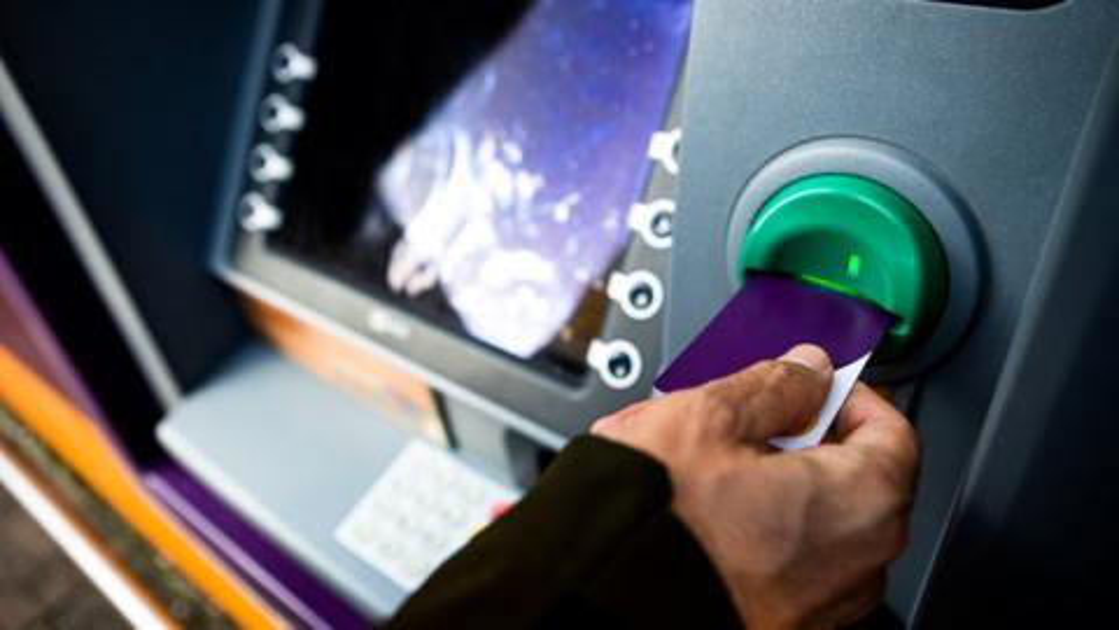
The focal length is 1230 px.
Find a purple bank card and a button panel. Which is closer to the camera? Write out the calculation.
Purple bank card: at (779, 332), depth ≈ 41.6 cm
Button panel: at (420, 514), depth ≈ 65.7 cm
Comparison: 41.6 < 65.7
Answer: purple bank card
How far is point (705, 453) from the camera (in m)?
0.361
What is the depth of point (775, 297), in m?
0.427
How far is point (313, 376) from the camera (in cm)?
75.4
